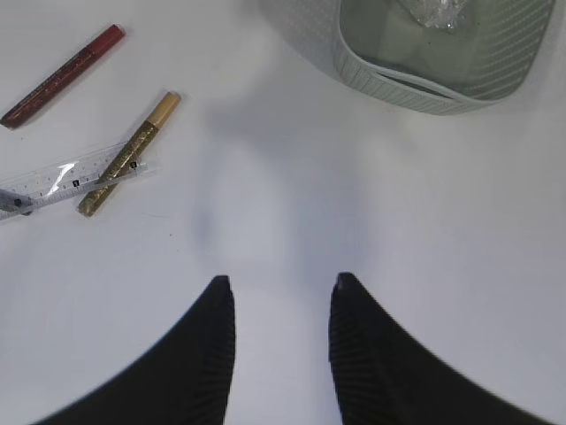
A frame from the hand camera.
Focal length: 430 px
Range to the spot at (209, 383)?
3.3 inches
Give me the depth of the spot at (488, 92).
14.1 inches
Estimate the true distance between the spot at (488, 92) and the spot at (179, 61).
10.6 inches
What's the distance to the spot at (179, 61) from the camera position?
15.7 inches
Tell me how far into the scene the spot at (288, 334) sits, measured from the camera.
15.1 inches
